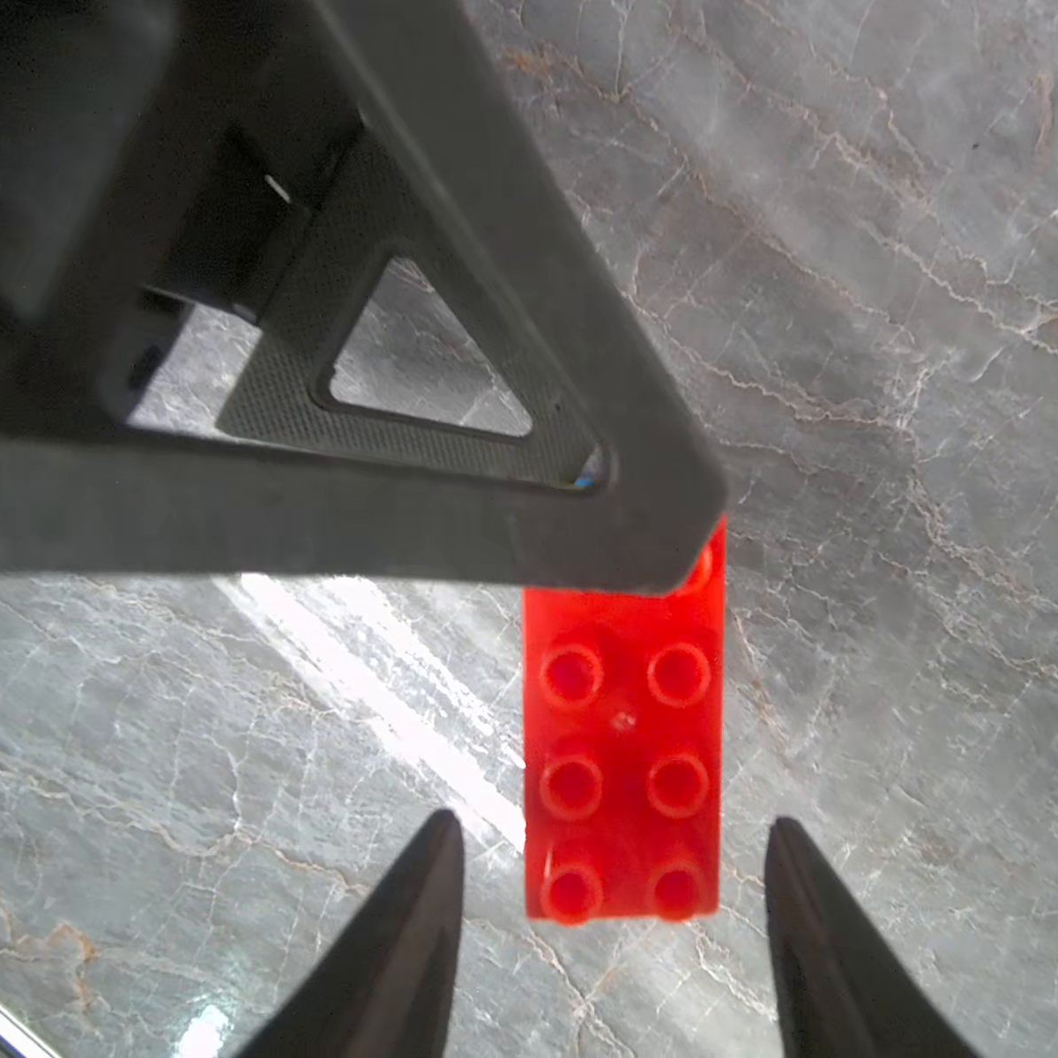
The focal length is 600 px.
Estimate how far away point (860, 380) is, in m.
0.176
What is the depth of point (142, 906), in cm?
18.5
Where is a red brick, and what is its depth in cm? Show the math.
Position in the image: (622, 733)
Opposite edges: (524, 722), (723, 722)
Size in pixels = 723 - 524 = 199 px
Physical size ≈ 2.9 cm
Depth = focal length · physical size / size in pixels = 600 · 2.9 / 199 = 8.7 cm
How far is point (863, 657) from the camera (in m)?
0.184
